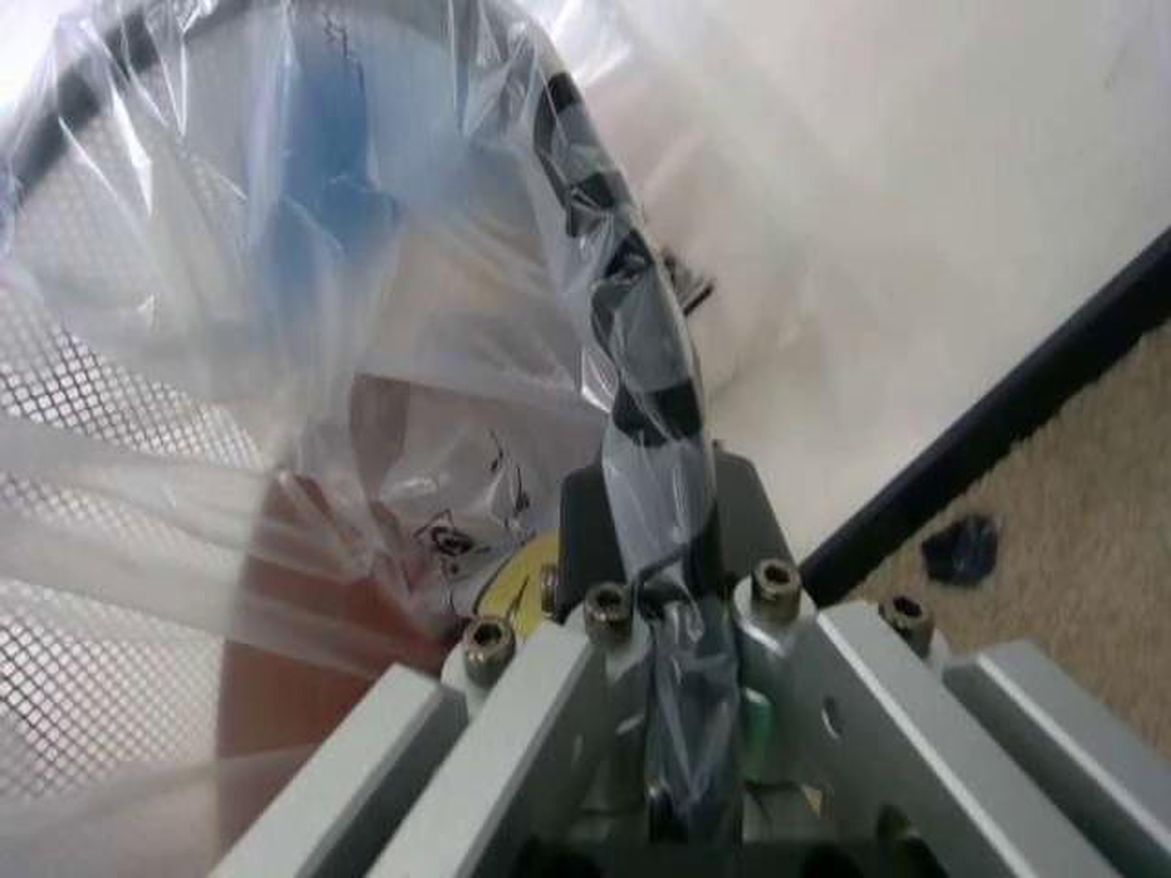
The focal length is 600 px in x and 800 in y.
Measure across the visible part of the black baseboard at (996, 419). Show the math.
Real size ≈ 4.2 cm
Opposite edges: (979, 400), (1016, 441)
Size in pixels = √((1016 - 979)² + (441 - 400)²) = 55 px
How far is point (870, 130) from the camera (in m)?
0.358
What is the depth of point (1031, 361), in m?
0.426
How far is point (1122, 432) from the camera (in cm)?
40.6
